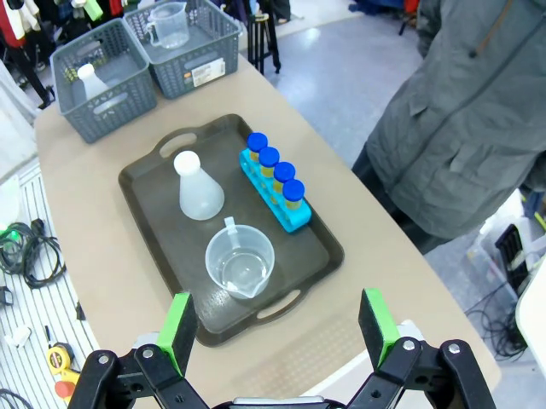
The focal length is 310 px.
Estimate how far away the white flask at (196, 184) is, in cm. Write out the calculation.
True size: about 6.3 cm
Edges: (179, 197), (209, 175)
Size in pixels = sqrt((209 - 179)^2 + (197 - 175)^2) = 37 px
Depth = focal length * true size / size in pixels = 310 * 6.3 / 37 = 52.8 cm
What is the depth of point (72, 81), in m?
0.712
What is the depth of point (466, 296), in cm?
135.4
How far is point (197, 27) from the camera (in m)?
0.808
